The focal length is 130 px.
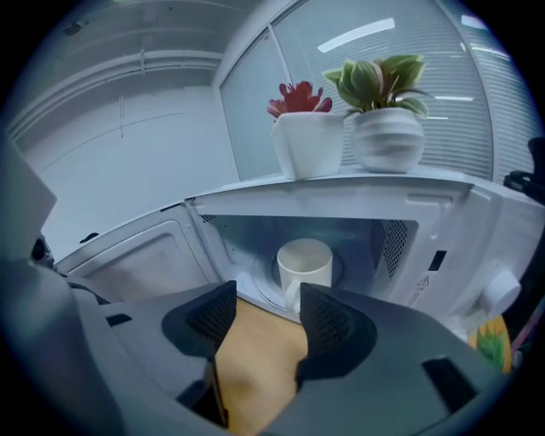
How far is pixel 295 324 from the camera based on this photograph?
0.671 feet

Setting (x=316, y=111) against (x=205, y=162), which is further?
(x=205, y=162)

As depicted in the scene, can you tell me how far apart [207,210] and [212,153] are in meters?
1.663

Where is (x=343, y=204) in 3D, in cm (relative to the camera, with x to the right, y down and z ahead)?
(5.5, -1.1, 8.9)

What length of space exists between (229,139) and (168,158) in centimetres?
81.9

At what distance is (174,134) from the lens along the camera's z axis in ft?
3.988

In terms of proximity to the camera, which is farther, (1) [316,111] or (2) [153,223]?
(2) [153,223]

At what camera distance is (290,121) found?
0.243 feet

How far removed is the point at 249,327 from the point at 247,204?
0.245 metres

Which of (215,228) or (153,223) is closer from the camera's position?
(153,223)

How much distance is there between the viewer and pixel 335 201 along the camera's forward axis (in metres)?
0.091

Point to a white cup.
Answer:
(304, 264)

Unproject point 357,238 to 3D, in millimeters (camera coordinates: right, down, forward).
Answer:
(244, 52, 318)

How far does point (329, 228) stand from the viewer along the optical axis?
0.369m

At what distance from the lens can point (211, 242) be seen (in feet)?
0.767

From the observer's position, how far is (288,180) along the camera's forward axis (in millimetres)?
105

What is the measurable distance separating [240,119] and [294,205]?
1583 millimetres

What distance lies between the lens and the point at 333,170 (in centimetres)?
8.8
